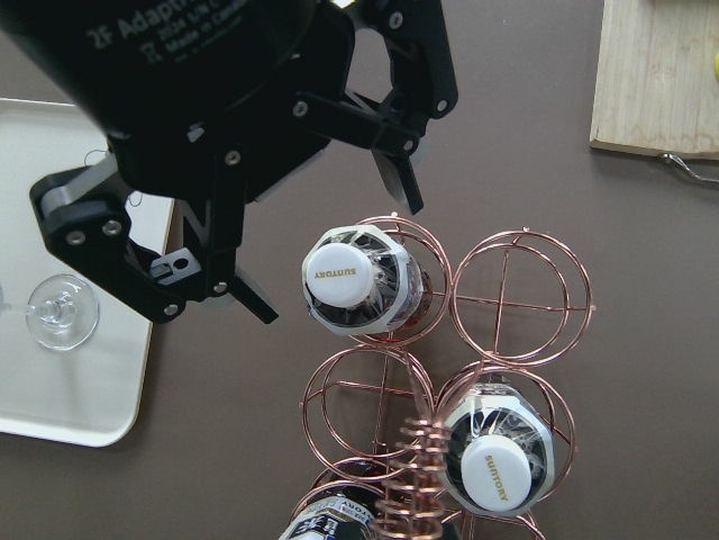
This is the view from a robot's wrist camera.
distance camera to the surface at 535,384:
45.0 cm
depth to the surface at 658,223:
46.2 cm
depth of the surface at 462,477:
27.0 cm
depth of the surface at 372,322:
28.5 cm
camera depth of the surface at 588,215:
46.7 cm
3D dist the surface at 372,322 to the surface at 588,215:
28.0 cm
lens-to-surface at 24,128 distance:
51.0 cm
